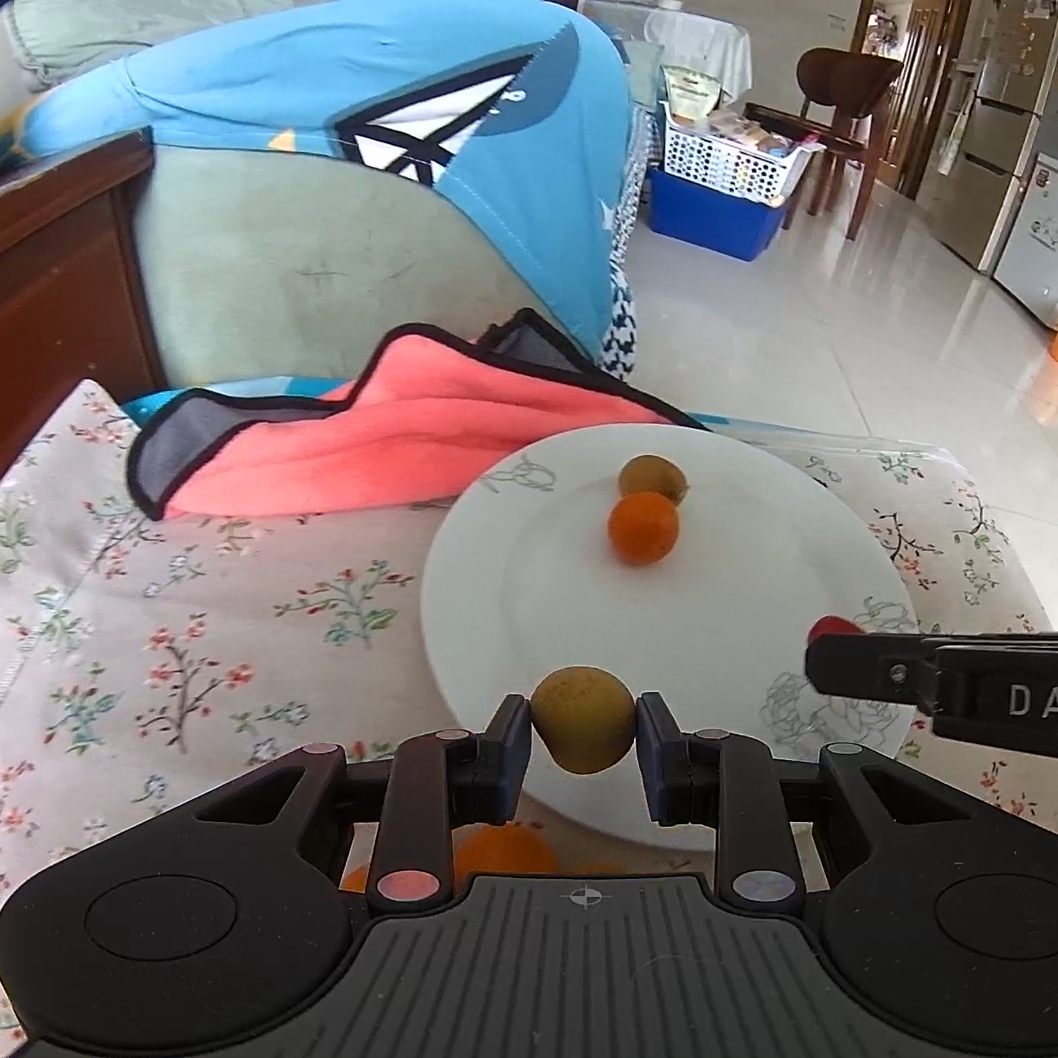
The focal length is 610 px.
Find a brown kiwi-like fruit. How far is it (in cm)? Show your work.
Location: (584, 710)
Endpoints: (557, 670), (614, 763)
Apparent span = √((614 − 557)² + (763 − 670)²) = 109 px
True span ≈ 2.7 cm
Depth = focal length × true span / apparent span = 610 × 2.7 / 109 = 15.1 cm
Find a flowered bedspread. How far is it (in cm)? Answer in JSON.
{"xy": [123, 662], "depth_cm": 19.4}
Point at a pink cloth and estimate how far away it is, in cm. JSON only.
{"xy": [435, 417], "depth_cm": 27.2}
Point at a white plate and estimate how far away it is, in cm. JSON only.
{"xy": [526, 592], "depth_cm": 23.7}
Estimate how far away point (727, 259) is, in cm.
152.6
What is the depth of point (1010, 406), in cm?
127.0
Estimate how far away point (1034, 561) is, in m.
0.872
